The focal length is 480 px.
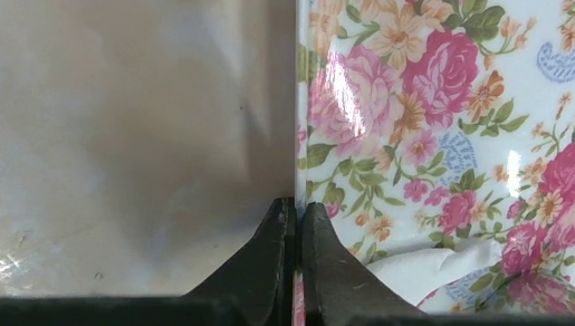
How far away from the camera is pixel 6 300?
0.116 ft

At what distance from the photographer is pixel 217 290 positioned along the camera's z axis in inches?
3.18

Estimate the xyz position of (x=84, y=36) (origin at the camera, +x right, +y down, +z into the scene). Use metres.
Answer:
(-0.046, -0.029, 0.109)

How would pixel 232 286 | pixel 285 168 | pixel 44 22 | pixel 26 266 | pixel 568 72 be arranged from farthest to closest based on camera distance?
pixel 568 72
pixel 285 168
pixel 26 266
pixel 44 22
pixel 232 286

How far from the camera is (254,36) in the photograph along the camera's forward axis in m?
0.125

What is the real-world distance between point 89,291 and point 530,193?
0.166 m

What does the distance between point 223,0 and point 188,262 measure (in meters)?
0.076

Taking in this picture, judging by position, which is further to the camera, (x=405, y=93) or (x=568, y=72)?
(x=568, y=72)

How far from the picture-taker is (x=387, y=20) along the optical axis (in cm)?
13.4

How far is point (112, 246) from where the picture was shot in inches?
5.24

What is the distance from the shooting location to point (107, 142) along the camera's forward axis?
0.121m

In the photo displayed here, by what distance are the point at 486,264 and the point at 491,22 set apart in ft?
0.327

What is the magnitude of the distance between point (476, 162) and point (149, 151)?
0.372 ft

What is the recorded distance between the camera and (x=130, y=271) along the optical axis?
0.139 m

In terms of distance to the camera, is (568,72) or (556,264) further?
(556,264)

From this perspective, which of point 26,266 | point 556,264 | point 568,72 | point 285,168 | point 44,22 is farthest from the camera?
point 556,264

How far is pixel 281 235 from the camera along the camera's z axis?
0.364 ft

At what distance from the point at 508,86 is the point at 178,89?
112 millimetres

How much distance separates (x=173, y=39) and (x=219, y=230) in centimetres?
5.8

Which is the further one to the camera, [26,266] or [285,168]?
[285,168]

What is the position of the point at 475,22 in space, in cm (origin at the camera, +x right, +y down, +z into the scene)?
(5.8, -4.3, 14.6)

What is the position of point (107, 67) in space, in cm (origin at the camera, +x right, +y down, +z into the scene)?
(-4.2, -2.3, 11.4)

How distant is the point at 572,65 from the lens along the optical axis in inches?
6.81
